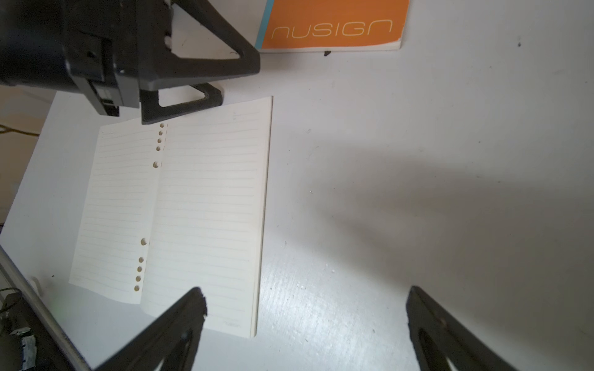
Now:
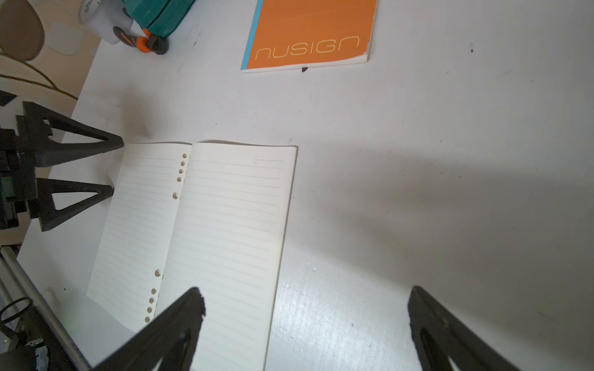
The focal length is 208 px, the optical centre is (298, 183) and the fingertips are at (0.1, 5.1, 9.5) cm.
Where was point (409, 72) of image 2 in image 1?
[447, 65]
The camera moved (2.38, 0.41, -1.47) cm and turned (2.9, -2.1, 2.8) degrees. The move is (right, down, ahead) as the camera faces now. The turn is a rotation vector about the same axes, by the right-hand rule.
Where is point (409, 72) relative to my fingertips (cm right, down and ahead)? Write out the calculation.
In image 1: (447, 65)
Lens distortion: small
With the camera's turn undone = (447, 65) rotated by (-2.9, 2.1, -2.8) degrees = (449, 68)
Disparity in x = 449 - 409 = 40 px
Pixels from centre = 449 - 298 = 151 px
Depth = (focal length · move right - pixels from centre · move ahead) / disparity = (208 · 2.38 - 151 · (-1.47)) / 40 = (495.04 - (-221.97)) / 40 = 717.01 / 40 = 17.9 cm
Right of the camera ≈ 9.6 cm
Down from the camera ≈ -8.9 cm
Offset = (right, down, depth) - fingertips = (9.6, -8.9, 17.9) - (0.1, 5.1, 9.5) = (9.5, -14.0, 8.4) cm
Would the fingertips close on that exact spot? no
